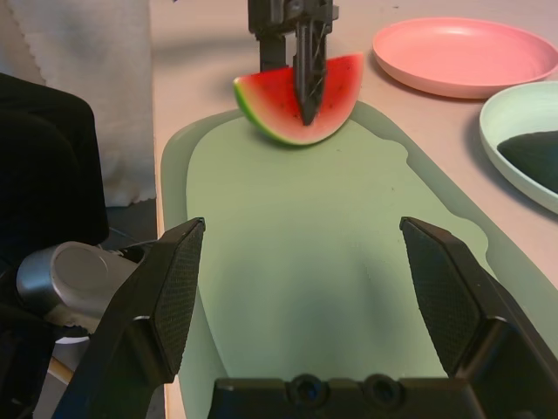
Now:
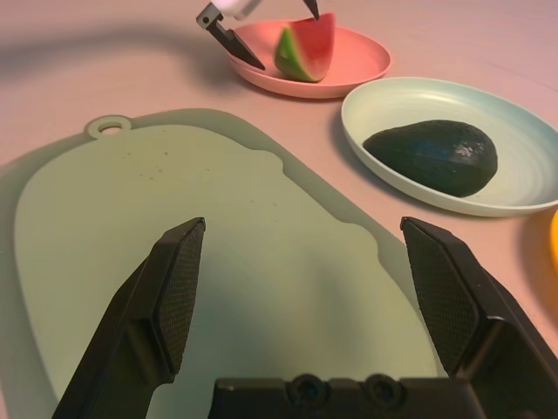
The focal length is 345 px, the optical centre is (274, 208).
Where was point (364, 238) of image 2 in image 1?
[474, 233]
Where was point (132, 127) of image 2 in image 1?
hidden
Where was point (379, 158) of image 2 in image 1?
[512, 161]
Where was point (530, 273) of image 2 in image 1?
out of view
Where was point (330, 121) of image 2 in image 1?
[468, 121]
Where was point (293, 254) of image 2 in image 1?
[400, 232]
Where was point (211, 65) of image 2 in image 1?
hidden
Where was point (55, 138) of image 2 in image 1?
[225, 111]
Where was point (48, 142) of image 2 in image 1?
[220, 114]
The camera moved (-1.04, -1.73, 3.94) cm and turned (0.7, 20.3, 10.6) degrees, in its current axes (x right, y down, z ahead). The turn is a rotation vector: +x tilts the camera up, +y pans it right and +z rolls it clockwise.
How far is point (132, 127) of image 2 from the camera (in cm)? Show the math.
Match in image 1: hidden, so can't triangulate
Depth ≈ 30.8 cm
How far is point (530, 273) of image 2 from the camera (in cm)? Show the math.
Match in image 1: out of view, so can't triangulate
Depth ≈ 21.4 cm
